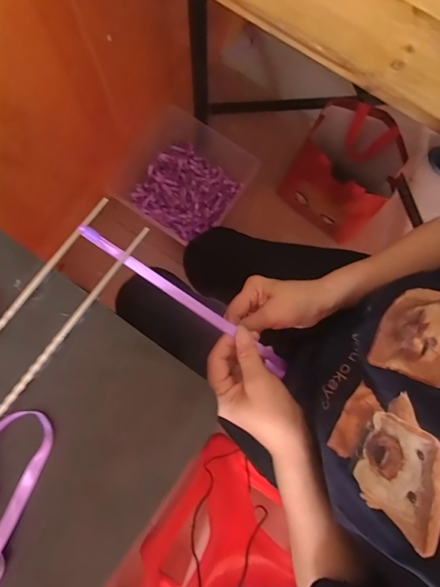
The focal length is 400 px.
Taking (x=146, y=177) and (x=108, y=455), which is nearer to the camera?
(x=108, y=455)

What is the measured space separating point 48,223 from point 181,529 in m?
0.856

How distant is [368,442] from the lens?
12.35 inches

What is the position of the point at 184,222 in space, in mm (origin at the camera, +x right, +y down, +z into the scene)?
(-98, -199, 1108)

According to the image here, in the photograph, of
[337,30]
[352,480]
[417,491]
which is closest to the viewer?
[417,491]

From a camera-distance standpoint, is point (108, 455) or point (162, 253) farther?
point (162, 253)

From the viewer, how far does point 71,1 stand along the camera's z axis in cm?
62.7

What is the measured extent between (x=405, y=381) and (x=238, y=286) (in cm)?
53.8

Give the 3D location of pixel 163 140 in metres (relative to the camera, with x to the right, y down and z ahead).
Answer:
(-0.163, -0.441, 1.146)

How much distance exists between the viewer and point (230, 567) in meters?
0.627

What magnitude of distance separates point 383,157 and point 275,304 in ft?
2.218

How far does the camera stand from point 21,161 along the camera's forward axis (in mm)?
743

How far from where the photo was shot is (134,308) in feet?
2.065

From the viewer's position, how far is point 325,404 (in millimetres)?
371

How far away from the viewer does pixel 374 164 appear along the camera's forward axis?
0.946 meters

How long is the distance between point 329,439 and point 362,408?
4.4 centimetres

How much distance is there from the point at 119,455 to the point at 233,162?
980mm

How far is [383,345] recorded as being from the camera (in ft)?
1.078

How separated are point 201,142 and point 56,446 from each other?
102.4 centimetres

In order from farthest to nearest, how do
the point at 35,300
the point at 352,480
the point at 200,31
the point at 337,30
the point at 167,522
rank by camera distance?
the point at 167,522
the point at 200,31
the point at 337,30
the point at 35,300
the point at 352,480

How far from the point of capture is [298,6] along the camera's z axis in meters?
0.434

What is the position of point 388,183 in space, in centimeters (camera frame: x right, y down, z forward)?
(39.2, -25.6, 92.7)

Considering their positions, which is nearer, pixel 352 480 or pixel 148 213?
pixel 352 480
